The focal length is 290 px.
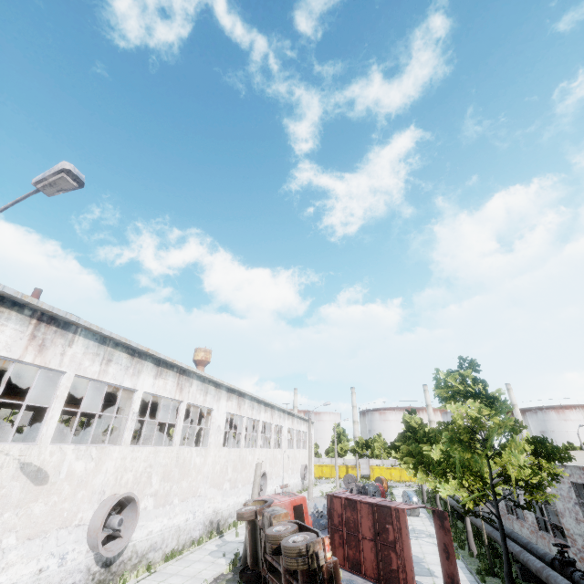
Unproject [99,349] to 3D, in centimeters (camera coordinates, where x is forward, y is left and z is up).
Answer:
(1345, 885, -267)

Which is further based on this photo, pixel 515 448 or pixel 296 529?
pixel 515 448

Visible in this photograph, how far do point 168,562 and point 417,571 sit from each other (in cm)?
1290

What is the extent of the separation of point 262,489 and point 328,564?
70.7 ft

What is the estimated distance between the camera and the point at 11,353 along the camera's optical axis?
1015cm

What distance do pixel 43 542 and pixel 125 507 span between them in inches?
148

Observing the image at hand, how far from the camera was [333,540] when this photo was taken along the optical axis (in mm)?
16094

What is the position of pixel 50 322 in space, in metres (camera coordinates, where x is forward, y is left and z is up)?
(11.51, 9.51, -1.20)

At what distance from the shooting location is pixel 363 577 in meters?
14.1

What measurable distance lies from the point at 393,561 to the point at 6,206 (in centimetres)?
1878

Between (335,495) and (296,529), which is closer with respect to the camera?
(296,529)

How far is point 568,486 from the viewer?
1537 centimetres

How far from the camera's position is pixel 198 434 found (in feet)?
149

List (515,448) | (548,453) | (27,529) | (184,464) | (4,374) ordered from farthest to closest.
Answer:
(4,374) > (184,464) > (515,448) > (548,453) > (27,529)

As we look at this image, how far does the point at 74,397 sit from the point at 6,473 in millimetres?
21733

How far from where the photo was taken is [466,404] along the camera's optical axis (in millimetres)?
15555

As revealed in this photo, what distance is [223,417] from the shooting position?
23328mm

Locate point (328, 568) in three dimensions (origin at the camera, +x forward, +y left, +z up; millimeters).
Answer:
(9570, -1211, -9077)

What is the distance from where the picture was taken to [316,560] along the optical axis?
30.3ft

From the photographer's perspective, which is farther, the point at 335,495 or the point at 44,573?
the point at 335,495

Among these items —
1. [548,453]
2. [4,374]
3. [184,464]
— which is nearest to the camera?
[548,453]

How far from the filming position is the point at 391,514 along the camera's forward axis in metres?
13.8

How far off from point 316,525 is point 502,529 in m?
14.4
